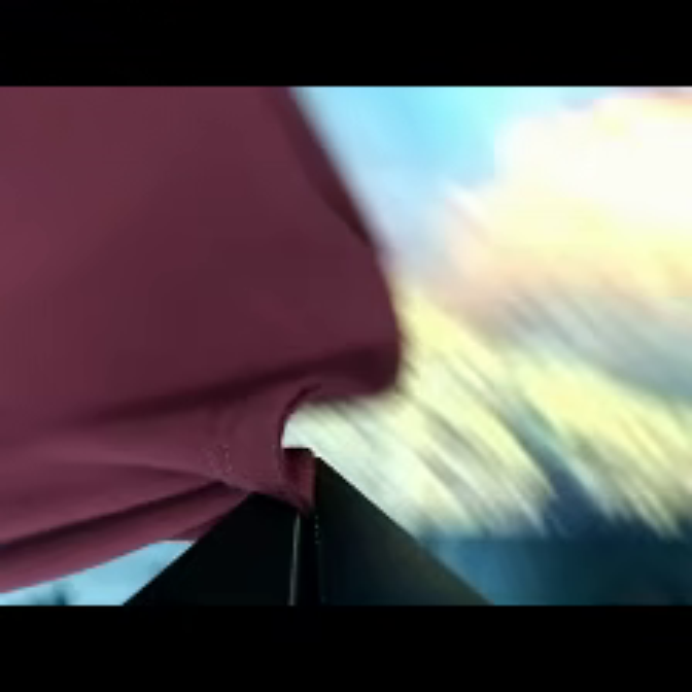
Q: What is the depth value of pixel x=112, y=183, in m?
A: Approximately 0.201 metres.
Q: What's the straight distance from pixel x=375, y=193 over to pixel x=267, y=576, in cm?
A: Approximately 10.7 centimetres.
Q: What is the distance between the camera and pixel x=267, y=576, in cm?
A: Approximately 13.1 centimetres.
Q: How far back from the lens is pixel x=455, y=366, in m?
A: Approximately 0.211 metres.
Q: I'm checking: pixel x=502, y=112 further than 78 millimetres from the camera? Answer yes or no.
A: Yes.
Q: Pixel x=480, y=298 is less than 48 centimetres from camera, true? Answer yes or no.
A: Yes.
